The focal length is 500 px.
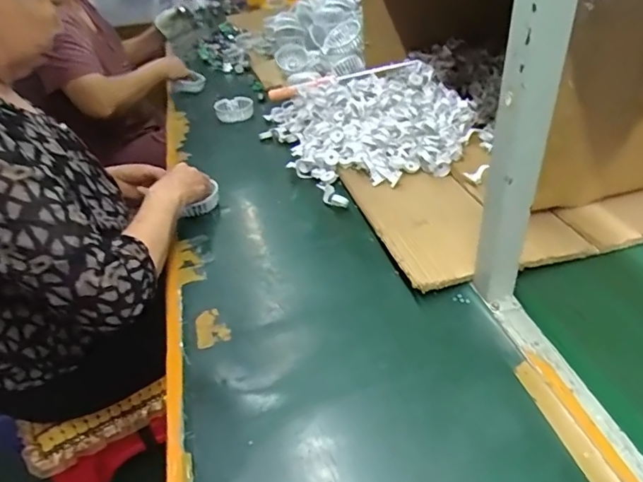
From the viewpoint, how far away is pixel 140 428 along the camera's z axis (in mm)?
838

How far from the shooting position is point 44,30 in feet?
1.839

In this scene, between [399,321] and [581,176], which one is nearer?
[399,321]

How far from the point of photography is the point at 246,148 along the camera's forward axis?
3.529ft

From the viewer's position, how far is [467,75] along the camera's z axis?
1.131 m

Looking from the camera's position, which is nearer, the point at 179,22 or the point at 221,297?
the point at 221,297

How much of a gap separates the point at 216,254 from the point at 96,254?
22.1cm

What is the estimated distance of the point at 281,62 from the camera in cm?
142.0

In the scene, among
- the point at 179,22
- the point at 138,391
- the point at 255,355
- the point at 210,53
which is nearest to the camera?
the point at 255,355

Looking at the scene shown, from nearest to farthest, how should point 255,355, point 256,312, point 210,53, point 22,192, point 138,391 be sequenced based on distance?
1. point 22,192
2. point 255,355
3. point 256,312
4. point 138,391
5. point 210,53

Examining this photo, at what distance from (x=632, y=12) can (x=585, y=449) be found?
1.607 ft

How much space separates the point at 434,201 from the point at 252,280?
0.327 m

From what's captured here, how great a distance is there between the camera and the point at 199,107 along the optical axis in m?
1.236

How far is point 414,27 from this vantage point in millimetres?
1165

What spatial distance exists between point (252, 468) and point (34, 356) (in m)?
0.363

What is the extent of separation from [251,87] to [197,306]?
79.3 cm

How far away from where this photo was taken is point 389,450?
19.57 inches

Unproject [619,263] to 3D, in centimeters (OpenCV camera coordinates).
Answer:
(41.1, 3.1, 68.6)

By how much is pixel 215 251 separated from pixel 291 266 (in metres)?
0.128

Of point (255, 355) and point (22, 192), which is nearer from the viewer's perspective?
point (22, 192)

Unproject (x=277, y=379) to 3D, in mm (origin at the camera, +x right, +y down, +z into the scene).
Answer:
(-51, 161, 576)

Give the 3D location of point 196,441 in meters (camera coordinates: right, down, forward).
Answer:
(-0.131, 0.210, 0.521)

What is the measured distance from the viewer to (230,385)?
1.886 feet
